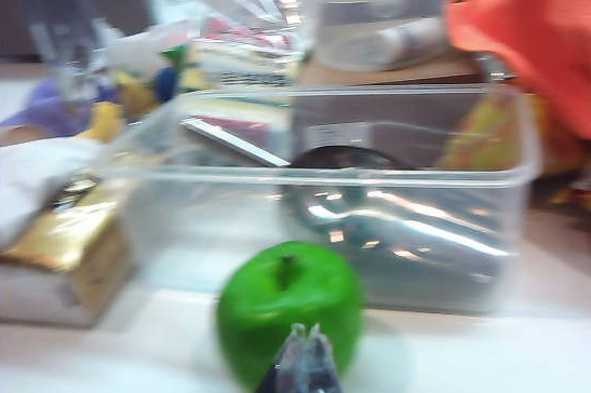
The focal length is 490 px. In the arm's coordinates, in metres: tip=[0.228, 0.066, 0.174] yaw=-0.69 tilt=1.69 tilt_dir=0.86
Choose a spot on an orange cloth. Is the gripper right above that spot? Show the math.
Orange cloth: at (559, 15)
Going straight down, the gripper lands: below the picture
Offset right in the picture ≈ 0.149 m
Offset up in the picture ≈ 0.276 m
Picture right, in the arm's axes = (cos(yaw), sin(yaw)) = (cos(-0.69), sin(-0.69)) = (0.771, -0.637)
Picture up, in the arm's axes = (-sin(yaw), cos(yaw)) = (0.637, 0.771)
Move = offset right * picture right + offset up * picture up = 0.149 * (0.771, -0.637) + 0.276 * (0.637, 0.771) = (0.291, 0.118) m
Goal = tip + move = (0.228, 0.066) + (0.291, 0.118) = (0.519, 0.184) m
Distance to move = sqrt(0.291^2 + 0.118^2) = 0.314 m
Lined up (within 0.02 m)? 0.314 >= 0.02, so no
